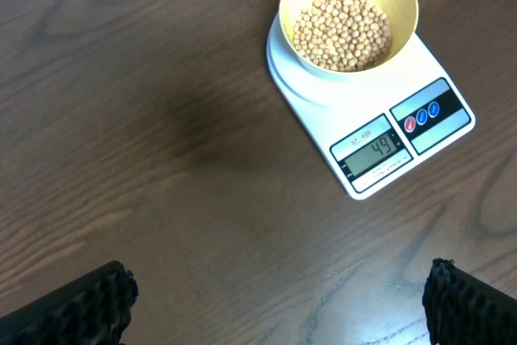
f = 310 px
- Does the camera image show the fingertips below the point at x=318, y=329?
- No.
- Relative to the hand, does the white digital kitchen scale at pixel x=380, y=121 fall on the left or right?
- Relative to the gripper, the white digital kitchen scale at pixel x=380, y=121 is on the right.
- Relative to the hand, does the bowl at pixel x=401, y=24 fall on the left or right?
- Relative to the gripper, the bowl at pixel x=401, y=24 is on the right.
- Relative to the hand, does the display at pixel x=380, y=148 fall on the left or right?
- Relative to the gripper, the display at pixel x=380, y=148 is on the right.
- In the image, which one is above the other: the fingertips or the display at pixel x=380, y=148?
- In the image, the display at pixel x=380, y=148 is above the fingertips.
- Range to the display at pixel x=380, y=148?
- The display at pixel x=380, y=148 appears at a camera distance of 312mm.
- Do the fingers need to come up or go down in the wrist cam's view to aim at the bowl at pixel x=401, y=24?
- Seen from the hand camera, aiming at the bowl at pixel x=401, y=24 calls for a shift up.
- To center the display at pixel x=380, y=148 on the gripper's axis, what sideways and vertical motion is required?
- Aligning the claw with the display at pixel x=380, y=148 in the gripper's own frame takes 99mm right and 43mm down.
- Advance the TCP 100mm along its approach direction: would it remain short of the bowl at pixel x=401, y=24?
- Yes
